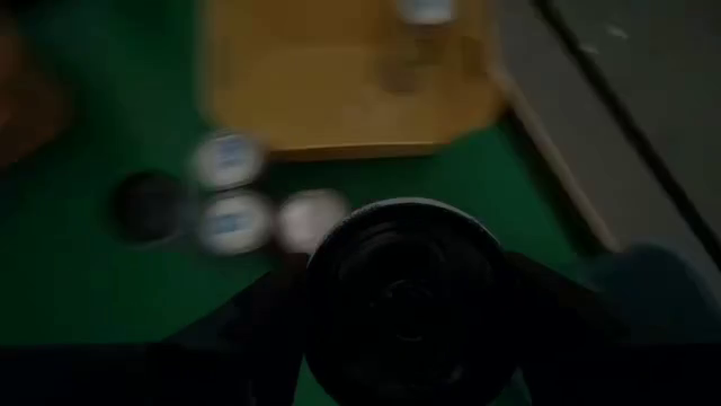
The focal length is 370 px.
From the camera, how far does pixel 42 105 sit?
14.42 inches

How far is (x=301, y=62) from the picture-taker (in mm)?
462

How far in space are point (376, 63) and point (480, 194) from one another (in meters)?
0.21

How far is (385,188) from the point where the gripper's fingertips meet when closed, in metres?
0.34

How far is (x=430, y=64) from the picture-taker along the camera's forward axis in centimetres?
44.9

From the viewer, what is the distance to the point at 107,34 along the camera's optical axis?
45.5 centimetres

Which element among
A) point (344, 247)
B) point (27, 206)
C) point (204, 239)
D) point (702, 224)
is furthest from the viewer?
point (702, 224)

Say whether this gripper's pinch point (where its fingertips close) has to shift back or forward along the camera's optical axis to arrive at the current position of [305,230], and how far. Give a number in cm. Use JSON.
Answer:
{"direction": "forward", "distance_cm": 19.9}

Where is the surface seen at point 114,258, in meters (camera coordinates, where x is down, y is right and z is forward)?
(0.060, -0.273, 0.401)

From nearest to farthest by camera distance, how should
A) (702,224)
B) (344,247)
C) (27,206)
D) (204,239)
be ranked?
1. (344,247)
2. (204,239)
3. (27,206)
4. (702,224)

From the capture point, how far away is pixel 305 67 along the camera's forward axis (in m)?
0.46

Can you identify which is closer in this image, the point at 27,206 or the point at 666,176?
the point at 27,206

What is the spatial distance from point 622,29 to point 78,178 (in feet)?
6.57

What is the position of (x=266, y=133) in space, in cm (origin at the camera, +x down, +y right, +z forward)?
(-8.5, -11.4, 43.8)

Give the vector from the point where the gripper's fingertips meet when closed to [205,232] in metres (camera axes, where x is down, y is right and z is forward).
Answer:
(0.004, -0.135, 0.182)

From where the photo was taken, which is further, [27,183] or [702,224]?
[702,224]

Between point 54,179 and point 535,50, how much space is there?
5.436ft

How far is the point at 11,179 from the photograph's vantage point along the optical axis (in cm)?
40.7

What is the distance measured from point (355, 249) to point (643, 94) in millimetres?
1910

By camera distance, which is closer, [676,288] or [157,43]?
[676,288]

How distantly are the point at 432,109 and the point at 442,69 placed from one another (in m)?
0.05

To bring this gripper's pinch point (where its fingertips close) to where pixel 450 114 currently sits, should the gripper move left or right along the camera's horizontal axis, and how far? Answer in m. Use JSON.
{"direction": "right", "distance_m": 0.091}

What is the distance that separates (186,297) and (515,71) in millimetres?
1501

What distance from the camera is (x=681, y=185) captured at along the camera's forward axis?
56.86 inches

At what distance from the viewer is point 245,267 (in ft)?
1.35

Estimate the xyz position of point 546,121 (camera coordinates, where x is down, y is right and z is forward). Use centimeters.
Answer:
(-33.2, 73.5, 144.9)

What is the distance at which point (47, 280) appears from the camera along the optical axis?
1.279 ft
